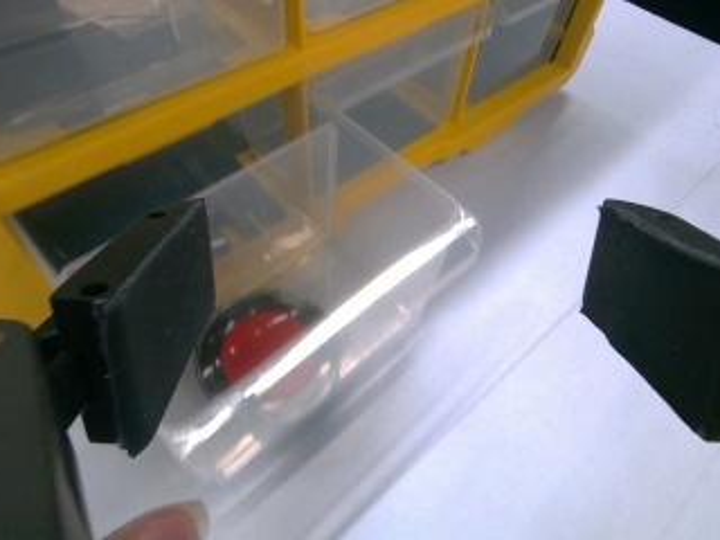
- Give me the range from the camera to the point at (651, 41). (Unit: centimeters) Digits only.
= 45.4
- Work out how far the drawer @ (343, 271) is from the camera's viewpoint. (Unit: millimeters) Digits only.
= 273
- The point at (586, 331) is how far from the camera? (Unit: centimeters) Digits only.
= 26.4
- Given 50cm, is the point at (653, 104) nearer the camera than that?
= yes
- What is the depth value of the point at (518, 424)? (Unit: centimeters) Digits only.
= 23.1
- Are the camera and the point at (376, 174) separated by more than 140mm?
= yes
